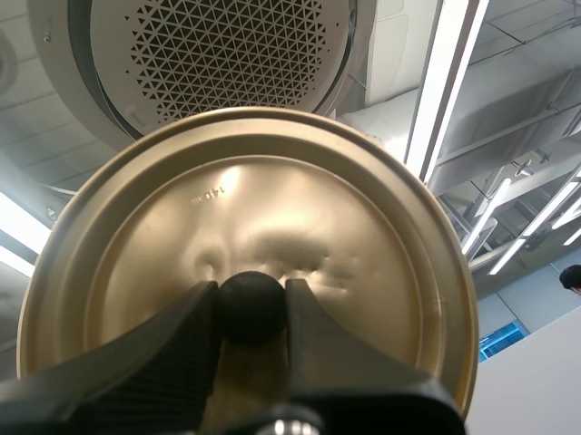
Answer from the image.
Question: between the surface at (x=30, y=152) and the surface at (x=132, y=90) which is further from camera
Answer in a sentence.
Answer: I think the surface at (x=30, y=152).

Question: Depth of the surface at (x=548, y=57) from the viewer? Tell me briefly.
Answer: Approximately 2.16 metres.

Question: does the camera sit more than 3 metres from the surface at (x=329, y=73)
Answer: nope

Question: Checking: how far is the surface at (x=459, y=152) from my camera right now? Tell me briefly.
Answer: Roughly 2.19 metres.

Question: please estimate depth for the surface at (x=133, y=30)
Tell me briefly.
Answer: 0.92 metres.

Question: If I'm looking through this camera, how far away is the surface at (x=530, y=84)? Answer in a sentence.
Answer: The surface at (x=530, y=84) sits about 2.03 metres away.

